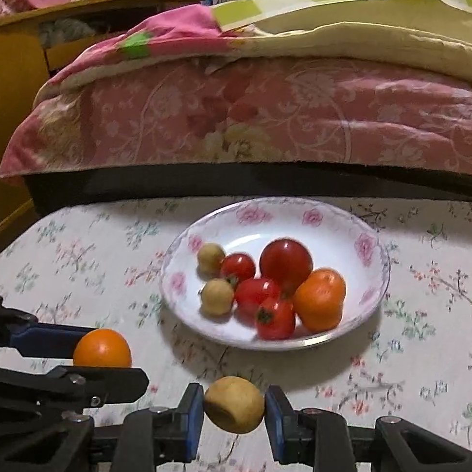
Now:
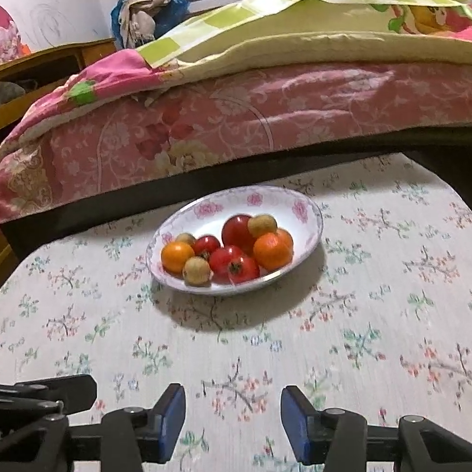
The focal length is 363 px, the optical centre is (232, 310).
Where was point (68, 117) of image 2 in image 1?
[115, 70]
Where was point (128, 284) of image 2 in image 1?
[138, 286]
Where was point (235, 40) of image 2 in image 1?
[329, 18]
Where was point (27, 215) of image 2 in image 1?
[53, 171]
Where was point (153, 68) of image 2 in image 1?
[224, 31]
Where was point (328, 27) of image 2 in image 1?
[443, 32]
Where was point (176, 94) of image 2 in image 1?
[245, 67]
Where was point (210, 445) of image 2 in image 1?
out of view
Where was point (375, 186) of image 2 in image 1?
[457, 236]
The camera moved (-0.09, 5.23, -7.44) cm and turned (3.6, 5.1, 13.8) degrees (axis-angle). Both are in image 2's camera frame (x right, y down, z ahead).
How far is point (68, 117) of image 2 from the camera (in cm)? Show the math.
Same point in image 1: (115, 70)
Lens distortion: too large to triangulate
Depth ≈ 42.2 cm
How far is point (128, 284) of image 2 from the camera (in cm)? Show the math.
Same point in image 1: (138, 286)
Lens distortion: small
Corrected for the turn = (138, 286) rotated by (-3.6, -5.1, -13.8) degrees = (103, 336)
Parallax in y = 336 - 284 = 52 px
Pixels from centre = 336 - 310 = 26 px
Depth = (focal length * move down - pixels from centre * move ahead) / parallax = (363 * 5.23 - 26 * (-7.44)) / 52 = (1898.49 - (-193.44)) / 52 = 2091.93 / 52 = 40.2 cm
